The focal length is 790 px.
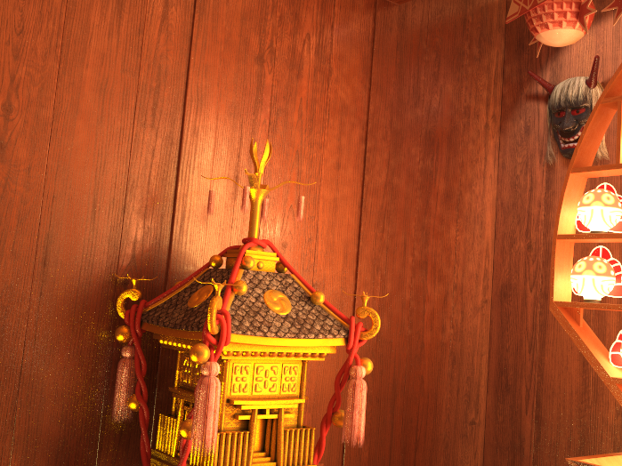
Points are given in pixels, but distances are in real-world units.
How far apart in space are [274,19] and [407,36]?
68 cm

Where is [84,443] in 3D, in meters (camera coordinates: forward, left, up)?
(2.43, 0.68, -0.63)

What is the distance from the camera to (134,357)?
243cm

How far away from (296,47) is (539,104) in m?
1.21

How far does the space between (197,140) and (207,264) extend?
0.47m

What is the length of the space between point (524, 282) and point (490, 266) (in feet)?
0.64

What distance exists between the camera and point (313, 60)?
118 inches

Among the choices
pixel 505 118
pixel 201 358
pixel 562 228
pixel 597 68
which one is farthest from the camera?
pixel 505 118

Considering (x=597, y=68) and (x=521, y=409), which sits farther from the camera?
(x=521, y=409)

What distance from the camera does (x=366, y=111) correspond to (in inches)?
124

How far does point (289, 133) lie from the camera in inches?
115

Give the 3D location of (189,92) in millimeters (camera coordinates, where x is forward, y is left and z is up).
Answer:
(2652, 410, 472)

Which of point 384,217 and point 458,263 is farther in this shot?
point 458,263

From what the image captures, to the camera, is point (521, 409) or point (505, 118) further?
point (505, 118)

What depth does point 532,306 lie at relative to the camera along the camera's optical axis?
11.1 feet

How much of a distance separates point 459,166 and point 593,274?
3.66 ft

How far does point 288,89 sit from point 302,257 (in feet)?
2.06

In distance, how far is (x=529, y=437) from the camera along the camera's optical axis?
3.33 metres

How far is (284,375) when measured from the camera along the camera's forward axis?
7.66ft

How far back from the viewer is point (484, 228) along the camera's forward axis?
3554mm

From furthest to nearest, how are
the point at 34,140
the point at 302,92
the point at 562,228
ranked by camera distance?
the point at 302,92 > the point at 562,228 > the point at 34,140

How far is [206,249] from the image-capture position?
2695 millimetres

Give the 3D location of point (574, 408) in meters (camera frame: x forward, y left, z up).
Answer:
(3.17, -1.07, -0.71)
